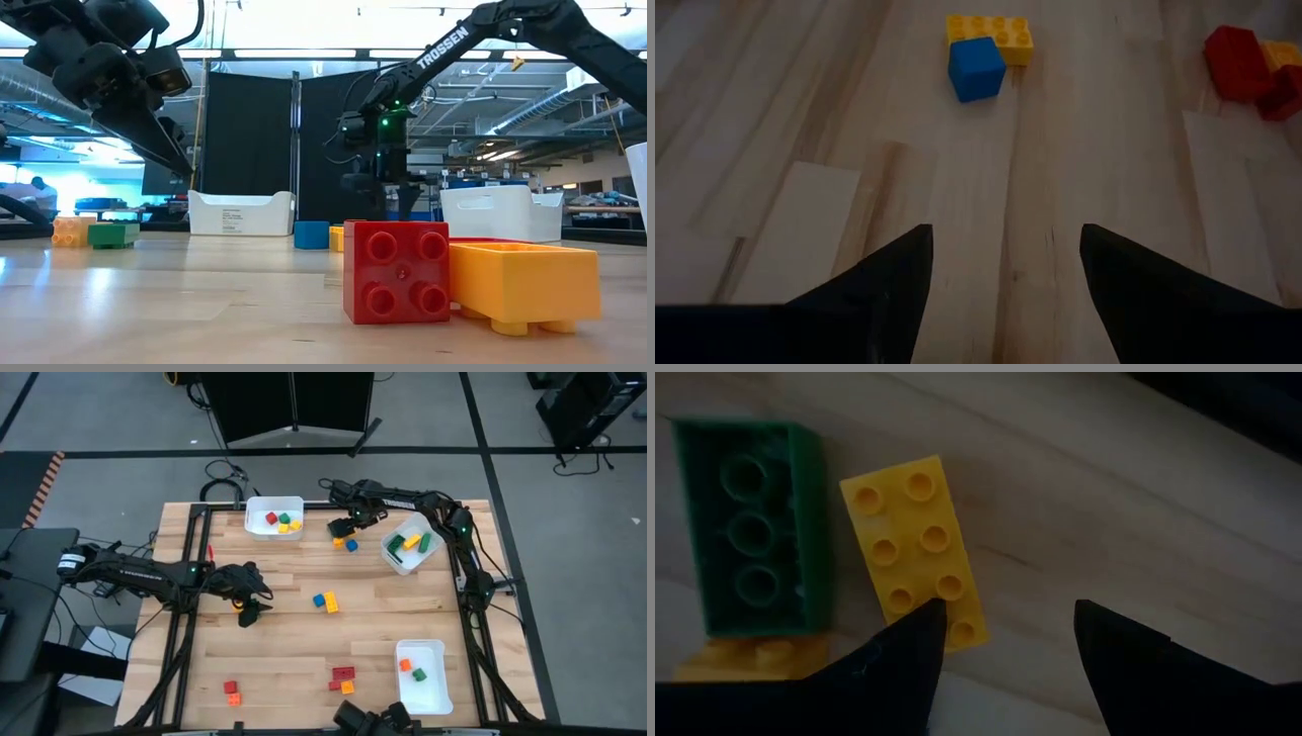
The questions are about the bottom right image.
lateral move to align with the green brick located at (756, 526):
7.7 cm to the left
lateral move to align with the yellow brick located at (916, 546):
3.0 cm to the left
